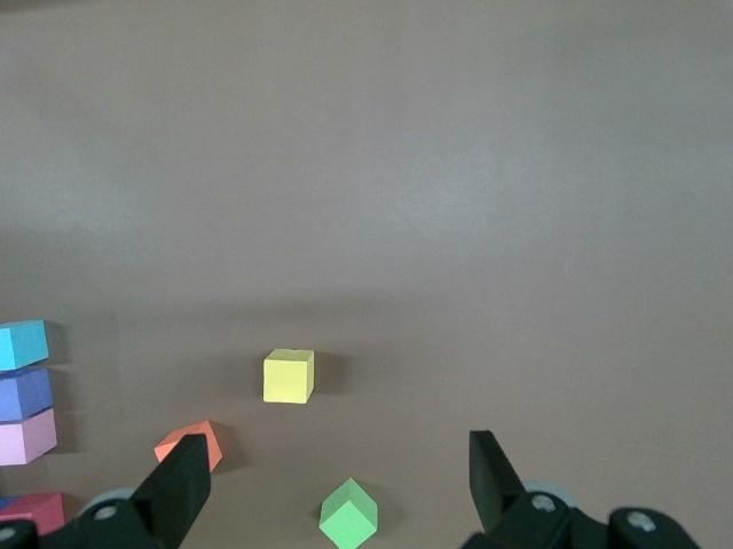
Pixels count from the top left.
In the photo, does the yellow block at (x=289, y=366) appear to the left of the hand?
Yes.
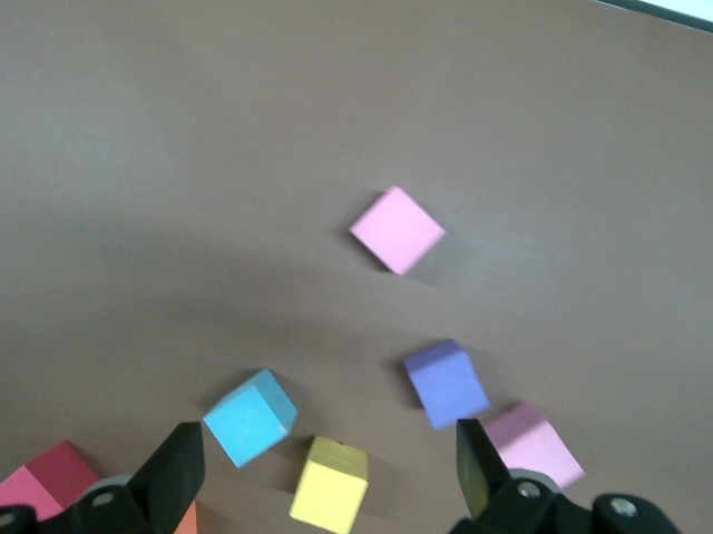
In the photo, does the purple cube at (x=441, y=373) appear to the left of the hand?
No.
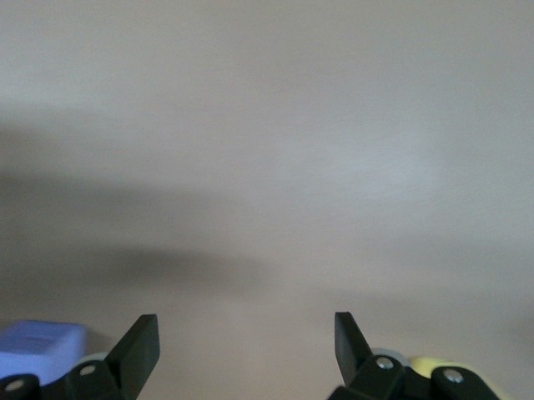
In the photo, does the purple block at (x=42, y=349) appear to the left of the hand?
Yes.
